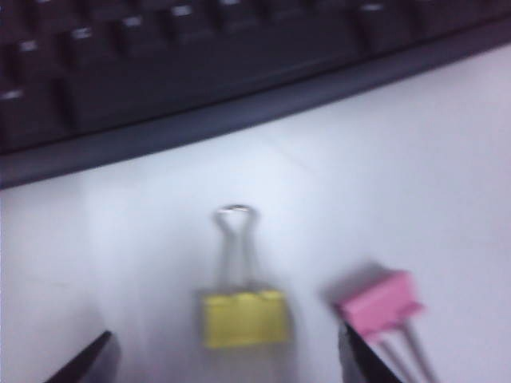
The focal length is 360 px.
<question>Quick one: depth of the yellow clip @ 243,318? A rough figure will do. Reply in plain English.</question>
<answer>The distance between the camera and the yellow clip @ 243,318 comes out to 5 inches.</answer>
